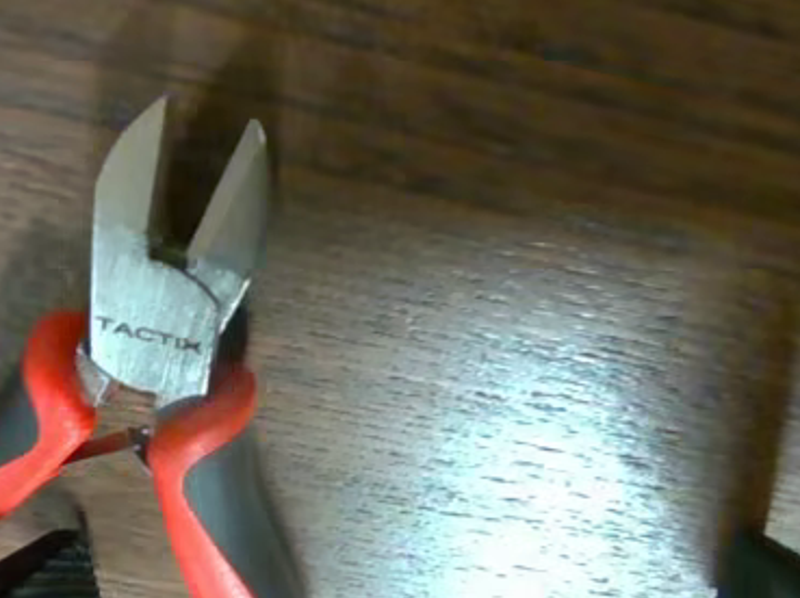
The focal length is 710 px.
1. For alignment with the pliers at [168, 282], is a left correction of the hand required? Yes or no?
yes
